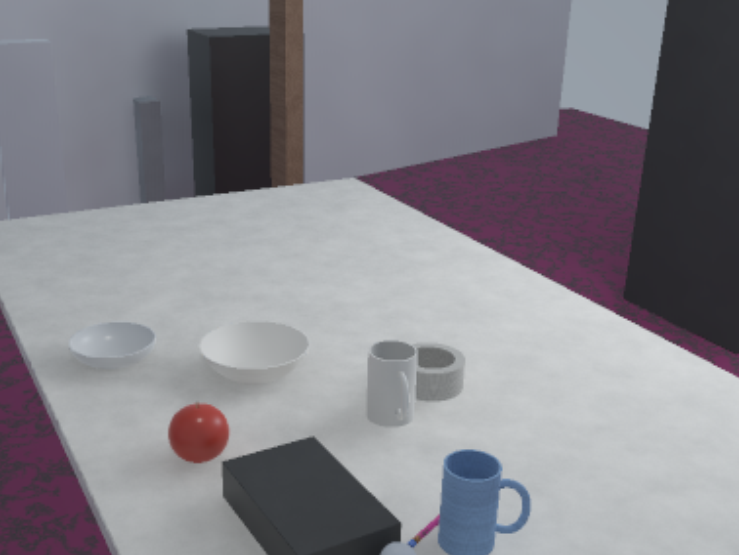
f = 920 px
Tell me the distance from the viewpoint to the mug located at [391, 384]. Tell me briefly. Roughly 1.296 m.
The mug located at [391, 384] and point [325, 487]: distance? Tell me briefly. 0.248 m
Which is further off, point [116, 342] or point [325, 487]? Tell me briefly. Point [116, 342], it's more distant.
